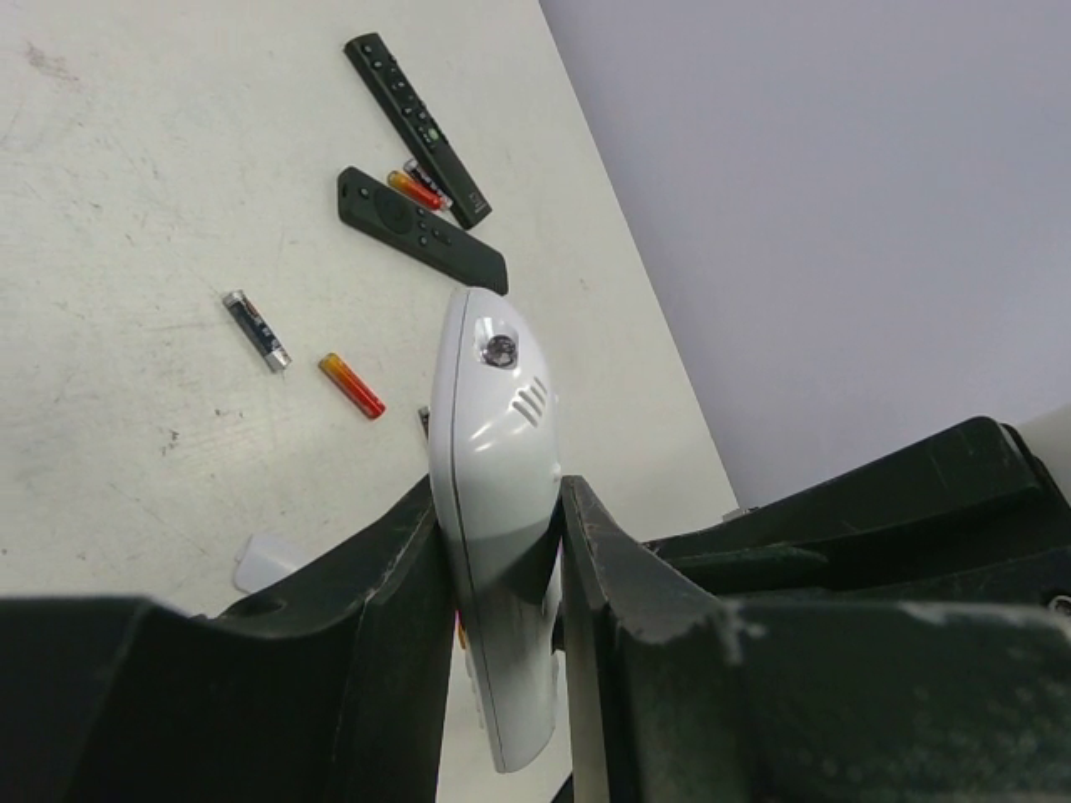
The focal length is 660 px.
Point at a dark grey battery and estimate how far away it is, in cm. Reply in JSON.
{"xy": [246, 317], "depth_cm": 31.5}
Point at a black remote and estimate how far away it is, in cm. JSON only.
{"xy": [380, 71], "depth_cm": 45.9}
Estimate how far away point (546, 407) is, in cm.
11.0
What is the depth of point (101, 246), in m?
0.277
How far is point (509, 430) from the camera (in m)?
0.102
